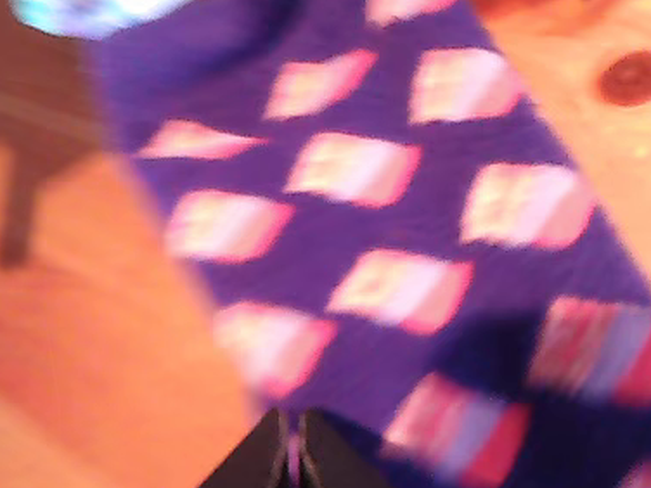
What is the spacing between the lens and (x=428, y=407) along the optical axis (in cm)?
14.0

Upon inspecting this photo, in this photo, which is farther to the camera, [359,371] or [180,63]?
[180,63]

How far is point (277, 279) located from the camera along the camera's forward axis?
157 millimetres

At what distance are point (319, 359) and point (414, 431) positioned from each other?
0.87 inches

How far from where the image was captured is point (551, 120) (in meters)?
0.174

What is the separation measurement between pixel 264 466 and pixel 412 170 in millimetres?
74

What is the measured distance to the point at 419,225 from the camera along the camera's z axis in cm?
15.5

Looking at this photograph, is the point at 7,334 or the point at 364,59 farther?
the point at 7,334

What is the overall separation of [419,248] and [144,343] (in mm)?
105

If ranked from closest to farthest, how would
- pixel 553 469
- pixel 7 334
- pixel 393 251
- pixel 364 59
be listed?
pixel 553 469 → pixel 393 251 → pixel 364 59 → pixel 7 334

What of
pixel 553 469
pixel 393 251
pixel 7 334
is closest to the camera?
pixel 553 469

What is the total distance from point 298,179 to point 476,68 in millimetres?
42

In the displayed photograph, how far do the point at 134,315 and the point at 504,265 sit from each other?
4.95 inches

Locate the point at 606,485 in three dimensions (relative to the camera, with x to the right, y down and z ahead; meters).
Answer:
(0.045, 0.039, 0.129)

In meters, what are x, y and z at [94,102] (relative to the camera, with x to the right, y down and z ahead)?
(-0.080, -0.049, 0.271)

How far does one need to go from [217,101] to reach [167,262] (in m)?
0.063

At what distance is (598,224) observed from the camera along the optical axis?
0.142 meters

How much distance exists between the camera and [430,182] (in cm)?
15.7

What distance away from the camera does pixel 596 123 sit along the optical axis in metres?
0.169

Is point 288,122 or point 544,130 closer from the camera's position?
point 544,130

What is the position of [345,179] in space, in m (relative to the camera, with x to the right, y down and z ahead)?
(0.004, -0.013, 0.164)

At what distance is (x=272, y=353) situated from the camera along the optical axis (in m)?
0.149

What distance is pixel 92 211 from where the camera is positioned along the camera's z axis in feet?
0.839
